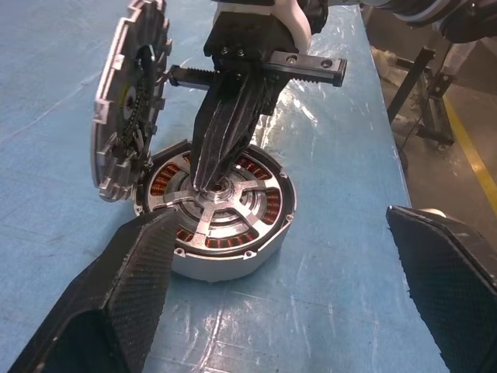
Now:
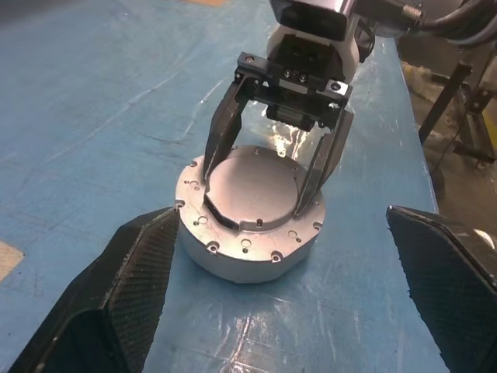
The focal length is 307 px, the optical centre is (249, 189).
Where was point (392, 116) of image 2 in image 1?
[362, 100]
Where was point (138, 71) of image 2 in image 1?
[92, 48]
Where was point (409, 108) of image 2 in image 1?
[379, 91]
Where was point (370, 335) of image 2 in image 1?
[345, 328]
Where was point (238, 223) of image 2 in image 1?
moved
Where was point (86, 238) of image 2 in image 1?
[32, 238]
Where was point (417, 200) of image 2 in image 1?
[388, 186]
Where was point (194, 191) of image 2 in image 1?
moved
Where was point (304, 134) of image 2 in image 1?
[273, 118]
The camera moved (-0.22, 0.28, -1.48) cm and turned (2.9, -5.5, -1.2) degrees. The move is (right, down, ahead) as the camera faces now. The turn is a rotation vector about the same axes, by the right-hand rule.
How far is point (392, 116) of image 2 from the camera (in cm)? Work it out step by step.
Match in image 1: (362, 100)
Lens distortion: small
Without the rotation = (362, 100) rotated by (-2.9, 5.5, 1.2) degrees = (397, 116)
Disparity in x = 397 − 392 = 5 px, too small to triangulate
Estimated depth ≈ 34.3 cm
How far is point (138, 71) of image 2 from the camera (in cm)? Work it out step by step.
Match in image 1: (92, 48)
Lens distortion: small
Without the rotation = (92, 48) rotated by (-2.9, 5.5, 1.2) degrees = (133, 69)
Disparity in x = 133 − 138 = -5 px, too small to triangulate
Estimated depth ≈ 36.2 cm
